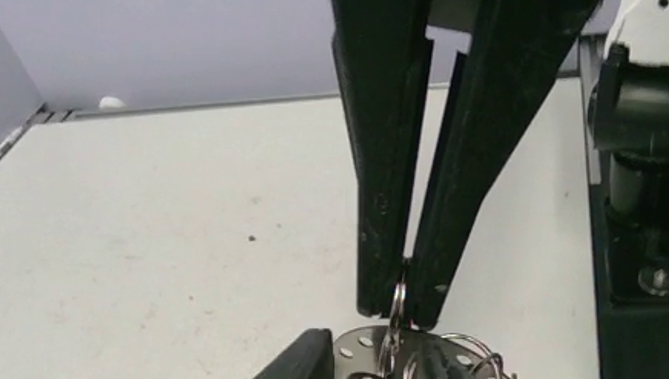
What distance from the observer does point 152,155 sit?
801 mm

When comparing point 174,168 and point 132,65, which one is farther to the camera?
point 132,65

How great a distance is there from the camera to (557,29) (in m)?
0.12

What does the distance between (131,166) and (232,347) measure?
339 millimetres

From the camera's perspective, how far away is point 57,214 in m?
0.75

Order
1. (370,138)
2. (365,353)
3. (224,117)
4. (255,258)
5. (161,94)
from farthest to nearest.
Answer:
(161,94)
(224,117)
(255,258)
(365,353)
(370,138)

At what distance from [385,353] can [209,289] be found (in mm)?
452

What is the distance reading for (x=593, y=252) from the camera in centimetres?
51.4

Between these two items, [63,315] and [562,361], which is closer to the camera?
[562,361]

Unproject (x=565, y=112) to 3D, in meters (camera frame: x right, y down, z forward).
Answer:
(0.238, -0.079, 0.677)

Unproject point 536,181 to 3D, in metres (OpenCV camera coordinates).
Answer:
(0.186, -0.007, 0.600)

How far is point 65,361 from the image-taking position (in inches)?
22.17

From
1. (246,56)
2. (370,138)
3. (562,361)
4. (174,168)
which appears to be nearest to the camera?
(370,138)

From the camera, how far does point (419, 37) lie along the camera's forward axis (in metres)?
0.12

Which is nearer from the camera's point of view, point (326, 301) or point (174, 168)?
point (326, 301)

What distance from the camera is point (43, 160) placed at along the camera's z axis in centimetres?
85.7

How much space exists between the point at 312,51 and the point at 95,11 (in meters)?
0.28

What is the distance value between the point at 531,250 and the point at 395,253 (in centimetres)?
41.6

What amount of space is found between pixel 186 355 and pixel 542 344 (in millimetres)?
279

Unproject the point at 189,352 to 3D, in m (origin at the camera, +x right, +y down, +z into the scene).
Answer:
(-0.116, 0.131, 0.535)

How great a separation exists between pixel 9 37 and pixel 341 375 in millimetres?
942

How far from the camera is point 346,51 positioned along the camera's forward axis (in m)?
0.13

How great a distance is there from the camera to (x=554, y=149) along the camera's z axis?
0.63 m
